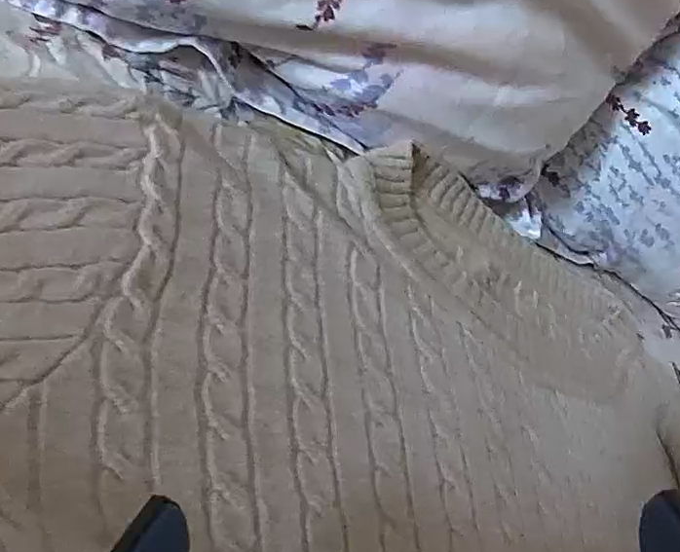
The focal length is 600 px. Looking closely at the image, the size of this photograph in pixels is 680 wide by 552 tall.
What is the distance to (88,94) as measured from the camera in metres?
0.19

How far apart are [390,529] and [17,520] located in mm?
111

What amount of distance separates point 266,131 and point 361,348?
0.10 m

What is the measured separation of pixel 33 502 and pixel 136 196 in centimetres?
10.2

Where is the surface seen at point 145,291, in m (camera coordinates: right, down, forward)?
(-0.057, 0.004, 0.169)

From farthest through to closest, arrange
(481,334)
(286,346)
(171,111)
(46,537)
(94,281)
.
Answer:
(481,334), (171,111), (286,346), (94,281), (46,537)

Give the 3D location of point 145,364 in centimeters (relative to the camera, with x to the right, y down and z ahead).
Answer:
(-5.3, 2.3, 15.5)

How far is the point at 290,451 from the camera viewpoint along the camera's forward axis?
16.8 cm

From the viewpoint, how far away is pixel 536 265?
0.33 metres

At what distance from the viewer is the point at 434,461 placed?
19.9 centimetres

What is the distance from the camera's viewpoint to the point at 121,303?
0.525 feet

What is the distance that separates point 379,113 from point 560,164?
15.8 centimetres

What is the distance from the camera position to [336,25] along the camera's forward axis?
22.4 cm

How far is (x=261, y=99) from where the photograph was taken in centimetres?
26.2

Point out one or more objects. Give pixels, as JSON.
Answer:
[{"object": "beige cable-knit sweater", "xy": [323, 387]}]

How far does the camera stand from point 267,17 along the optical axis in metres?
0.22

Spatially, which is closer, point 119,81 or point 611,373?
point 119,81

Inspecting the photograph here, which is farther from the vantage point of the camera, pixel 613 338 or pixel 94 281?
pixel 613 338
